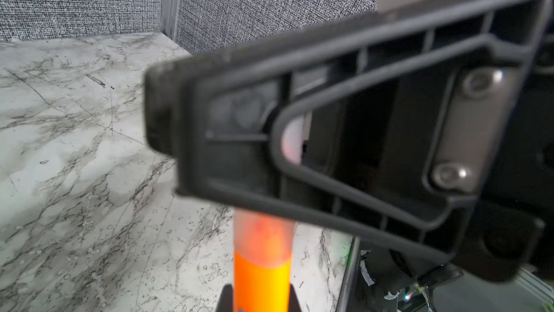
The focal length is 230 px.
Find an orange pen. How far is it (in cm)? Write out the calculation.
Location: (261, 294)
Edge pixels: (233, 288), (290, 288)
Span in the image = 290 - 233 = 57 px
Actual span ≈ 1.5 cm
Distance = focal length × actual span / span in the image = 230 × 1.5 / 57 = 6.1 cm
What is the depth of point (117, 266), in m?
0.254
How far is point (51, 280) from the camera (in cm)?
22.6
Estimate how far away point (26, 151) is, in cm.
30.0
